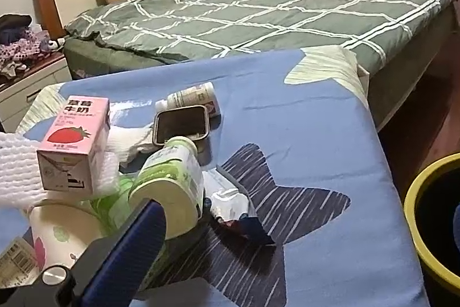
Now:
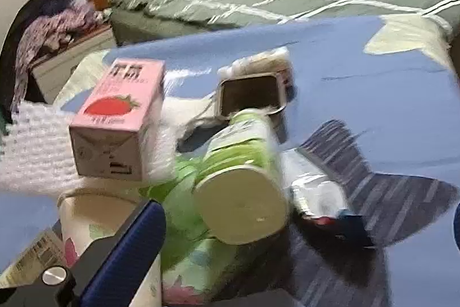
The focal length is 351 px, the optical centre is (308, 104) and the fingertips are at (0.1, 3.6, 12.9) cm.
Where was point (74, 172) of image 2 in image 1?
[40, 188]
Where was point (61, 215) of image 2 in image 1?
[31, 221]
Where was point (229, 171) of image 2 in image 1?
[151, 182]
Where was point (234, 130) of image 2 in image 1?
[162, 153]
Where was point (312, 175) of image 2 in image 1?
[227, 188]
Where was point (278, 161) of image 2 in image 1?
[196, 177]
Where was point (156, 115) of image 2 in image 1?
[103, 142]
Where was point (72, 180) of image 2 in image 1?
[38, 194]
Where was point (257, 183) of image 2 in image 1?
[174, 192]
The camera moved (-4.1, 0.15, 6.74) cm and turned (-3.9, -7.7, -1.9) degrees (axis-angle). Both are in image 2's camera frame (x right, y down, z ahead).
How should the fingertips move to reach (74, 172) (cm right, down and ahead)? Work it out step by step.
In image 1: (40, 188)
Lens distortion: too large to triangulate
Depth by eye ~ 20.9 cm
Right of the camera ~ -16.9 cm
Down from the camera ~ 4.9 cm
From the fingertips = (right, down, depth) - fingertips = (-16.9, 4.9, 20.9) - (0.1, 3.6, 12.9) = (-17.0, 1.3, 8.0) cm
Between the fingers? no
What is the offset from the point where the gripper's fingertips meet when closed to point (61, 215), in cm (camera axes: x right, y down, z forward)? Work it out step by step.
In image 1: (31, 221)
Lens distortion: too large to triangulate
Depth by eye ~ 18.1 cm
Right of the camera ~ -16.3 cm
Down from the camera ~ 7.3 cm
From the fingertips = (right, down, depth) - fingertips = (-16.3, 7.3, 18.1) - (0.1, 3.6, 12.9) = (-16.4, 3.7, 5.2) cm
Between the fingers? no
